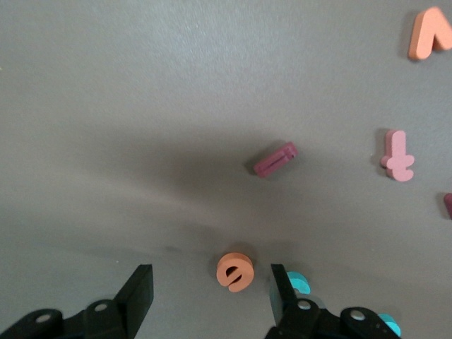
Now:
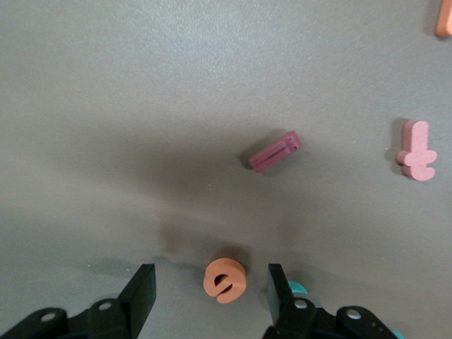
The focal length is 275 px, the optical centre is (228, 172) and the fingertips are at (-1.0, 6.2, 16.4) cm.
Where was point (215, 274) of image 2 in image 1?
[227, 267]
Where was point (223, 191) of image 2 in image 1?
[231, 193]
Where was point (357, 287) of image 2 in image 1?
[352, 275]
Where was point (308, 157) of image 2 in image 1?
[304, 164]
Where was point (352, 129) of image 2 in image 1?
[341, 138]
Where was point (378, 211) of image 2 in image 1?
[367, 208]
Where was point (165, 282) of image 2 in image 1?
[177, 272]
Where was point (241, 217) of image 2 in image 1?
[248, 216]
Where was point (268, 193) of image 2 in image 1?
[271, 195]
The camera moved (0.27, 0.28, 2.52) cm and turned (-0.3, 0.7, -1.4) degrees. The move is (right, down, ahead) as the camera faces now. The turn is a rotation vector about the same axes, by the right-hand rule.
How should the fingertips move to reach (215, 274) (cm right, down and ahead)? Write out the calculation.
In image 1: (227, 267)
Lens distortion: small
Corrected for the turn = (227, 267) rotated by (0.3, -0.7, 1.4) degrees = (221, 265)
Disparity in y = 265 - 274 = -9 px, too small to triangulate
Depth: about 16.0 cm
Right of the camera = (x - centre x) * depth / focal length = (215 - 228) * 16.0 / 275 = -0.8 cm
Down from the camera = (y - centre y) * depth / focal length = (274 - 172) * 16.0 / 275 = 5.9 cm
From the fingertips = (right, down, depth) - fingertips = (-0.8, 5.9, 16.0) - (-1.0, 6.2, 16.4) = (0.2, -0.3, -0.4) cm
Would the fingertips close on that exact spot? yes
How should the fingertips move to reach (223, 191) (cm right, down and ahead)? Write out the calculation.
In image 1: (231, 193)
Lens distortion: small
Corrected for the turn = (231, 193) rotated by (0.3, -0.7, 1.4) degrees = (227, 192)
Disparity in x = 227 - 223 = 4 px, too small to triangulate
Depth: about 15.2 cm
Right of the camera = (x - centre x) * depth / focal length = (223 - 228) * 15.2 / 275 = -0.3 cm
Down from the camera = (y - centre y) * depth / focal length = (191 - 172) * 15.2 / 275 = 1.1 cm
From the fingertips = (right, down, depth) - fingertips = (-0.3, 1.1, 15.2) - (-1.0, 6.2, 16.4) = (0.7, -5.1, -1.2) cm
Would the fingertips close on that exact spot? no
